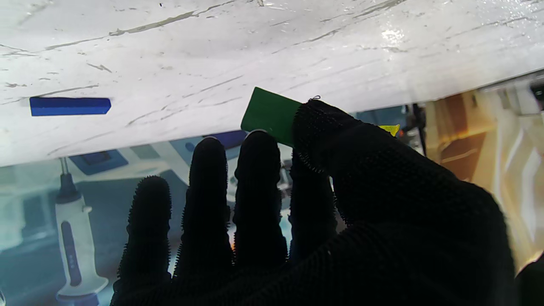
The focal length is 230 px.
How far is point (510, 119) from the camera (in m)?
1.426
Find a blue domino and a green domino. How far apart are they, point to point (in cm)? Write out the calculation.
Blue domino: pixel (70, 105), depth ≈ 14.7 cm
Green domino: pixel (268, 114), depth ≈ 10.4 cm
Offset across the image ≈ 12.7 cm
Depth offset = 14.7 − 10.4 = 4.3 cm
Total distance = √(offset across the image² + depth offset²) = √(12.7² + 4.3²) = 13.4 cm
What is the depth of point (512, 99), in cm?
151.3
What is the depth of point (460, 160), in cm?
110.1
